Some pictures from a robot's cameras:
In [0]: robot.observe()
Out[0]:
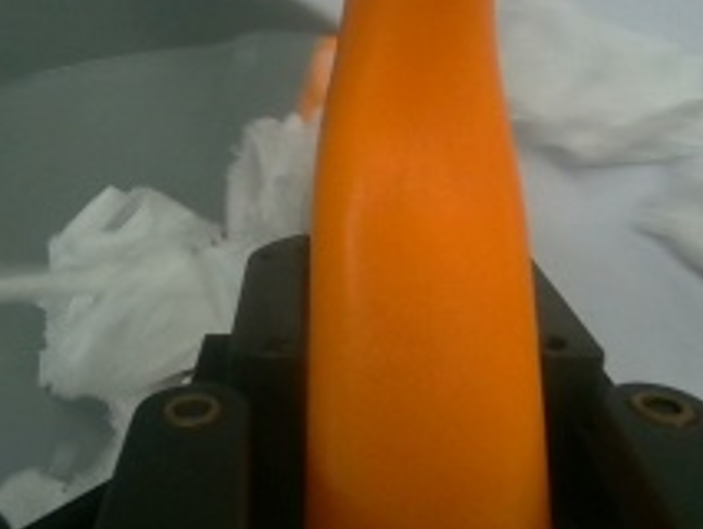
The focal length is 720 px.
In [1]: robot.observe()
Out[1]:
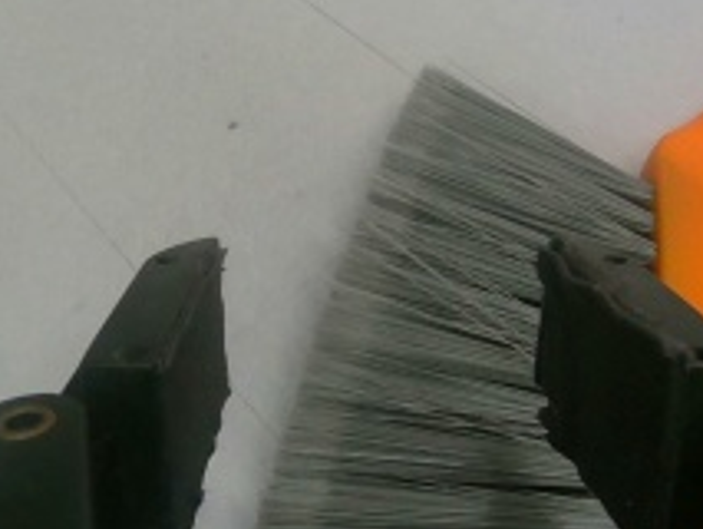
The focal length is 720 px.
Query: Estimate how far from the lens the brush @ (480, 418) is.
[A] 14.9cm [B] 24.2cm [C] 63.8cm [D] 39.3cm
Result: [A] 14.9cm
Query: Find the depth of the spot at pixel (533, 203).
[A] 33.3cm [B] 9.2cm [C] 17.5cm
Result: [C] 17.5cm
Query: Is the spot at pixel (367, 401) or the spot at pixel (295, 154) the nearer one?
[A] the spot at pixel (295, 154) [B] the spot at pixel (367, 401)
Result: [B] the spot at pixel (367, 401)
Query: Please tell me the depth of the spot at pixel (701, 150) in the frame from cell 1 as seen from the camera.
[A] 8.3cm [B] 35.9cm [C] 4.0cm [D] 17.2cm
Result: [D] 17.2cm
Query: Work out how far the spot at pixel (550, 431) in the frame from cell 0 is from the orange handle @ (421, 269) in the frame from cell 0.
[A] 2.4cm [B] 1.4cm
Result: [A] 2.4cm
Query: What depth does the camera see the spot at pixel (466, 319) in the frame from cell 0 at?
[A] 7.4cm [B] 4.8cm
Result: [A] 7.4cm
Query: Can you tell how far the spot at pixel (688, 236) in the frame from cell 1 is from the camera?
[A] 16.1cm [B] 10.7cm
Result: [A] 16.1cm
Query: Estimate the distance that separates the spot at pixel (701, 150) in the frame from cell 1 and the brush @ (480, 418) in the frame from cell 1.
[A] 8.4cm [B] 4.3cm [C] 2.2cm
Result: [A] 8.4cm
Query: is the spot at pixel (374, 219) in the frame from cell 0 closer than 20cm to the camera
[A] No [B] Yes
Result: [B] Yes
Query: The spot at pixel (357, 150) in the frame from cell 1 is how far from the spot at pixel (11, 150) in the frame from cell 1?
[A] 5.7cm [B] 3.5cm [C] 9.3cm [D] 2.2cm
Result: [C] 9.3cm
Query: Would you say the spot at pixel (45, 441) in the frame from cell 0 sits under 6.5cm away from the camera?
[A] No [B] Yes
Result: [A] No
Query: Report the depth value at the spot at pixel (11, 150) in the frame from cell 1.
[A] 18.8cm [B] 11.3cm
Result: [A] 18.8cm
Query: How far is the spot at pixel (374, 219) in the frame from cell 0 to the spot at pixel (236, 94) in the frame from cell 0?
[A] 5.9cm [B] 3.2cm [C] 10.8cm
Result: [C] 10.8cm
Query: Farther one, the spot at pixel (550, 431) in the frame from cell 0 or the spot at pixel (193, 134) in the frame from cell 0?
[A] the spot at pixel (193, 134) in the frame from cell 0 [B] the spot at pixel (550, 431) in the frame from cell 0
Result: [A] the spot at pixel (193, 134) in the frame from cell 0
